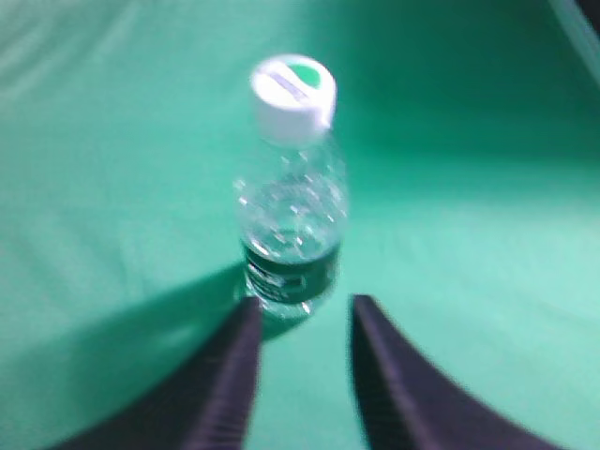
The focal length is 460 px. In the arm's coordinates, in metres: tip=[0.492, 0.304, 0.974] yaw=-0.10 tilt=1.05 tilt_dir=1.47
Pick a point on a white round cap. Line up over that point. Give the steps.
White round cap: at (292, 86)
Going straight down, the gripper lands: below the image
Error right in the image ≈ -0.006 m
Error up in the image ≈ 0.097 m
Image right, in the arm's axes = (cos(yaw), sin(yaw)) = (cos(-0.10), sin(-0.10)) = (0.995, -0.100)
Image up, in the arm's axes = (-sin(yaw), cos(yaw)) = (0.100, 0.995)
Move = error right * image right + error up * image up = -0.006 * (0.995, -0.100) + 0.097 * (0.100, 0.995) = (0.004, 0.097) m
Target = tip + move = (0.492, 0.304) + (0.004, 0.097) = (0.496, 0.401) m
Distance to move = sqrt(0.004^2 + 0.097^2) = 0.097 m
Lined up to begin with (within 0.02 m)? 0.097 >= 0.02, so no
